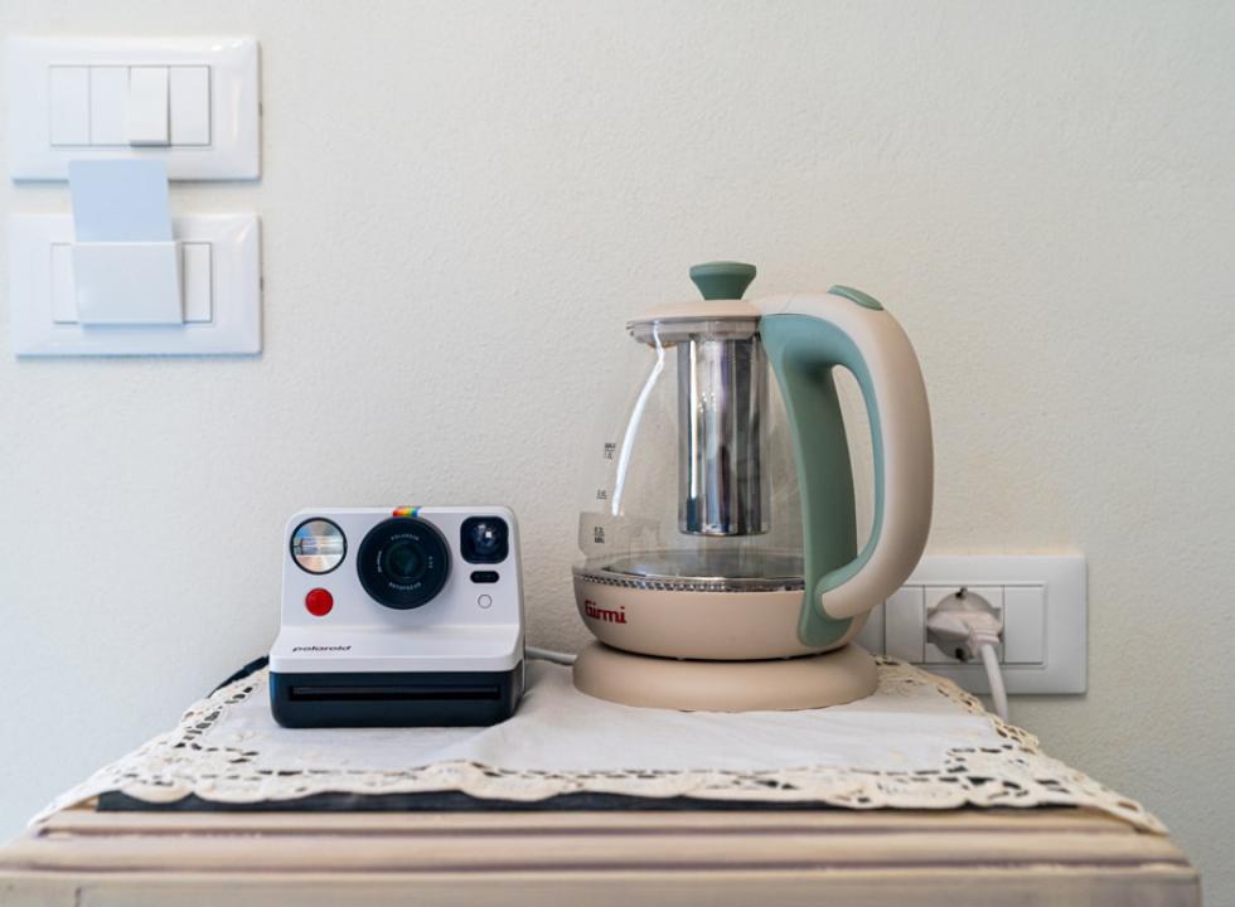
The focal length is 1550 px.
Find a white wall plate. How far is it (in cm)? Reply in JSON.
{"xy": [203, 290], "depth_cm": 85.1}
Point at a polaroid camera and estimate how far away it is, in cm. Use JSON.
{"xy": [398, 617], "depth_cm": 73.1}
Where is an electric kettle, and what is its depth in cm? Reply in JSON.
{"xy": [751, 500], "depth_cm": 74.5}
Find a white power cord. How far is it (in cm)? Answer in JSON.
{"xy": [970, 638], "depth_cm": 84.0}
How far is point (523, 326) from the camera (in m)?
0.863
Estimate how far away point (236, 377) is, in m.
0.860
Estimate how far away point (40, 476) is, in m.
0.858
